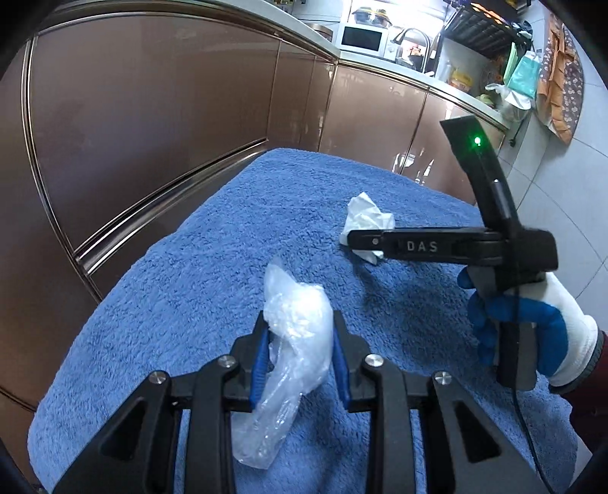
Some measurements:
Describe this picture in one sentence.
In a kitchen, a gripper's jaws are around a crumpled clear plastic bag over a blue cloth-covered surface, while a gloved hand holds another black gripping device near a crumpled white tissue.
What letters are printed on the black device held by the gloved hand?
The letters "DAS" are printed on it.
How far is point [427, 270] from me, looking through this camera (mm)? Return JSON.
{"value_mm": 227}
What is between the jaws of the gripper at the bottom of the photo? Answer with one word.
Bag
